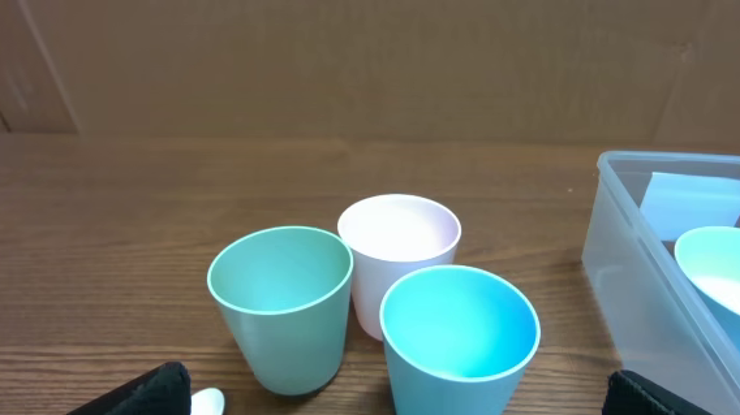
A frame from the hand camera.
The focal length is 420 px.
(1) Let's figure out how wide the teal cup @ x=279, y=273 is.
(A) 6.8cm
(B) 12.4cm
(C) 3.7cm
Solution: (A) 6.8cm
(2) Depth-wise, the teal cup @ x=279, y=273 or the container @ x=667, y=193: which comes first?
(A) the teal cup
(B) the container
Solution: (A) the teal cup
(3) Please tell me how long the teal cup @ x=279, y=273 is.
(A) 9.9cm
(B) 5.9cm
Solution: (A) 9.9cm
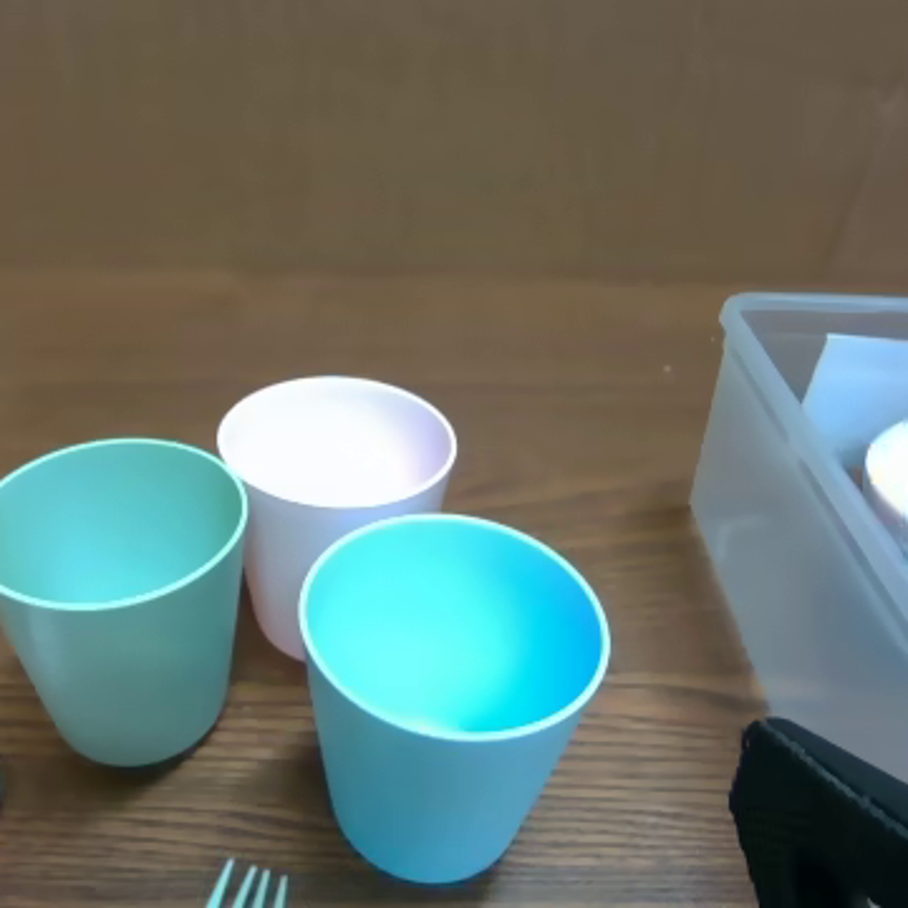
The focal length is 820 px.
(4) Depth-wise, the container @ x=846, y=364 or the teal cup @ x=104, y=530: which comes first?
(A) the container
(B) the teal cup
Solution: (B) the teal cup
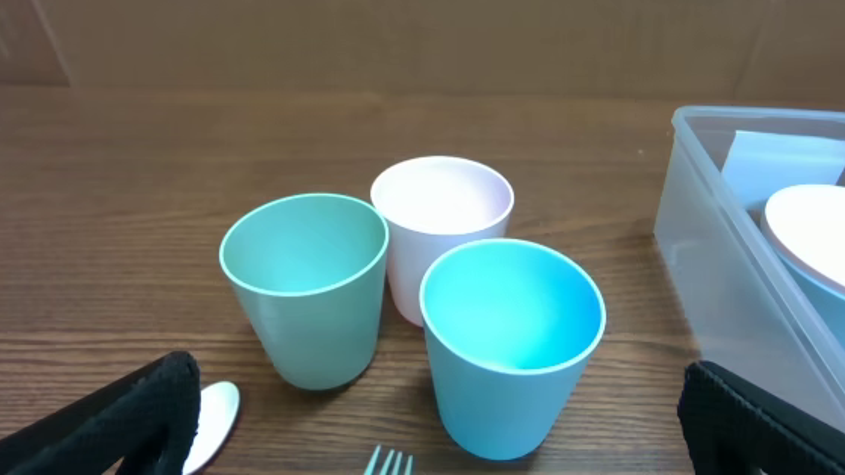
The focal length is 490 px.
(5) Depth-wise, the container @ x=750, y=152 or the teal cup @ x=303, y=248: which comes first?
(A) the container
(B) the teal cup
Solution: (B) the teal cup
